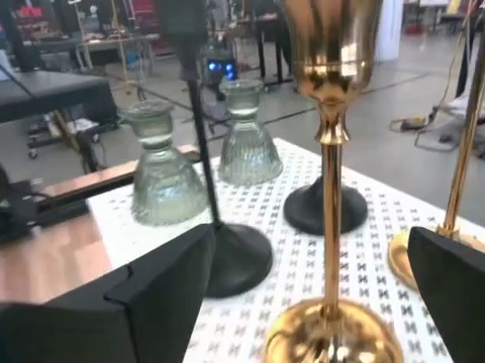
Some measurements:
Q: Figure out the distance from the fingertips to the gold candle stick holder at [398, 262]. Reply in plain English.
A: The distance separating the gold candle stick holder at [398, 262] from the fingertips is 12.6 cm.
